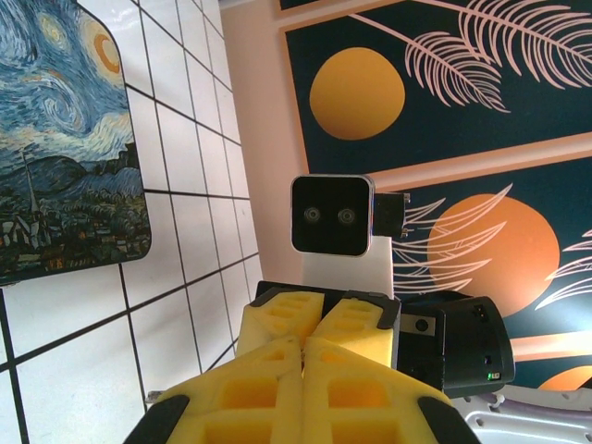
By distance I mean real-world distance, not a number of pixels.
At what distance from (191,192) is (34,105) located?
0.983 feet

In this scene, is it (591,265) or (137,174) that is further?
(591,265)

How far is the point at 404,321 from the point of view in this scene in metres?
0.191

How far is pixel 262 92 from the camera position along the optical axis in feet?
2.374

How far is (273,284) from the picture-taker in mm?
197

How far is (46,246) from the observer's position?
133 mm

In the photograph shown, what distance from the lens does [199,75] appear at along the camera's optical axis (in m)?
0.527

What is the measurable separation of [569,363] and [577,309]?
0.104 metres

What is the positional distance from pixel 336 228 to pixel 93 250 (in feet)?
0.371

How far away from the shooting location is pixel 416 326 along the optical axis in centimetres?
18.9

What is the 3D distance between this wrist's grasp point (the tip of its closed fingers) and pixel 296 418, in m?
0.036

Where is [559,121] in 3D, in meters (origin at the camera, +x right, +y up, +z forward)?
(0.479, 0.185, 0.655)

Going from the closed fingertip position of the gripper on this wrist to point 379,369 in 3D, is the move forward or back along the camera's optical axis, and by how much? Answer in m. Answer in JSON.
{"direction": "back", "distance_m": 0.021}

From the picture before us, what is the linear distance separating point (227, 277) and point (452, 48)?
0.583 meters

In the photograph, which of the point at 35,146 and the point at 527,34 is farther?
the point at 527,34

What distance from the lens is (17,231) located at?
4.82 inches

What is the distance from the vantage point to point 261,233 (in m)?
0.723

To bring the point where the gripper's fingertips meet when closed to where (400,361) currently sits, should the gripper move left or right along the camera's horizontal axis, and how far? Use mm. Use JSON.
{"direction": "right", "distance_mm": 51}

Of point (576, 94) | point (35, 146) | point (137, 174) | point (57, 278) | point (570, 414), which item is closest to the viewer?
point (35, 146)

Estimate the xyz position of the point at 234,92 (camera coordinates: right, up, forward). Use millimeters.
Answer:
(-119, 263, 726)

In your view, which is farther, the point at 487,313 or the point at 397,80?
the point at 397,80

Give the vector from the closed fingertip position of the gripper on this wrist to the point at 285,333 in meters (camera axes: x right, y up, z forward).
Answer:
(-0.004, 0.000, 0.021)

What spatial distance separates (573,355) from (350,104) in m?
0.635

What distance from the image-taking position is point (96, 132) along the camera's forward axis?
172mm

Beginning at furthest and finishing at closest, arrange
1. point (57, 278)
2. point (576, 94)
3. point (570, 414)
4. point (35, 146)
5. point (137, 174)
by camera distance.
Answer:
point (576, 94) > point (570, 414) > point (57, 278) > point (137, 174) > point (35, 146)

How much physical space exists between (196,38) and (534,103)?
59.6cm

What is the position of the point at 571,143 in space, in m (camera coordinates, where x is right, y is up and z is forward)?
(0.500, 0.145, 0.654)
